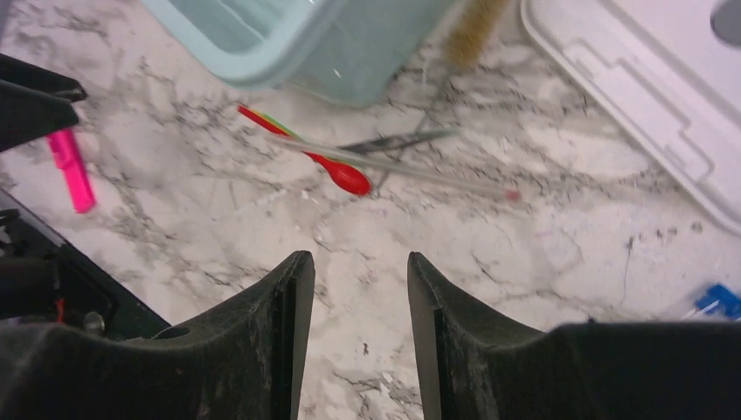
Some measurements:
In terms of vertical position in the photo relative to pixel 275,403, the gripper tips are further up.
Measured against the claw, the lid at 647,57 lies right.
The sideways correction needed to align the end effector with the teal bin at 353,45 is 0.5 centimeters left.
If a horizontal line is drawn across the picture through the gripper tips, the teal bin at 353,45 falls above it.
